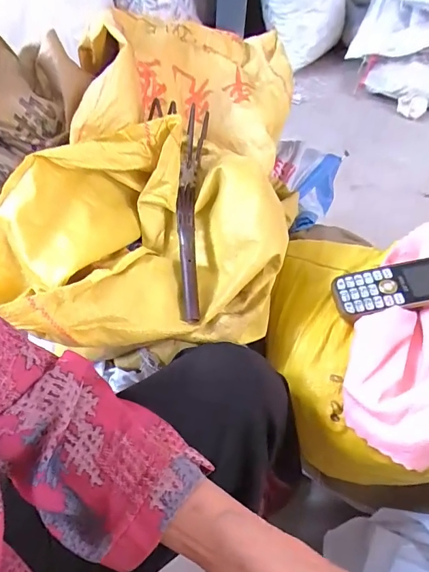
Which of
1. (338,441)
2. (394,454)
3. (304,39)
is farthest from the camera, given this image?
(304,39)

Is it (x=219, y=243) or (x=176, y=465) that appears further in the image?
(x=219, y=243)

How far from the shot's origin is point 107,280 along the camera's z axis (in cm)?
40.1

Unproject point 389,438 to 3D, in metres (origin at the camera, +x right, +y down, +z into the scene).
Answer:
(0.169, 0.147, 0.382)

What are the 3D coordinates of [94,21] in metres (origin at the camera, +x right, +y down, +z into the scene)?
(-0.148, -0.323, 0.512)

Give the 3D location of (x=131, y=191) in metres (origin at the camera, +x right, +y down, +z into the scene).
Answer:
(-0.100, -0.113, 0.488)

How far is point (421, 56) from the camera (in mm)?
1873

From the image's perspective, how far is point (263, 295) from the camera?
457 mm

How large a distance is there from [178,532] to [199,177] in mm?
384

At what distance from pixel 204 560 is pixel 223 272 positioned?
28.3 cm

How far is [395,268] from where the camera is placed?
0.471 metres

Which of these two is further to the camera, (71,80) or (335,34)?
(335,34)

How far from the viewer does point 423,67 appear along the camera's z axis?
192.2 centimetres

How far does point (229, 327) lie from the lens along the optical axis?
434 millimetres

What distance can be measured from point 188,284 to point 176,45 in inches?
14.93

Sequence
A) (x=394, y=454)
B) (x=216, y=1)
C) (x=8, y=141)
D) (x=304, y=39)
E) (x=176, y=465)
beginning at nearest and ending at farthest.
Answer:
(x=176, y=465), (x=394, y=454), (x=8, y=141), (x=216, y=1), (x=304, y=39)

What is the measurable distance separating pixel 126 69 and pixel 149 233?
18.6 cm

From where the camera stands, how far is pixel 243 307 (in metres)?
0.451

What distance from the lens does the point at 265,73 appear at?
665 millimetres

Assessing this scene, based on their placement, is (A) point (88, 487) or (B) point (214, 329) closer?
(A) point (88, 487)

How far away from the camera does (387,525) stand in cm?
51.7

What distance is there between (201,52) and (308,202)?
1.008 feet

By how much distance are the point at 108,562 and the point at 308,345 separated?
297mm
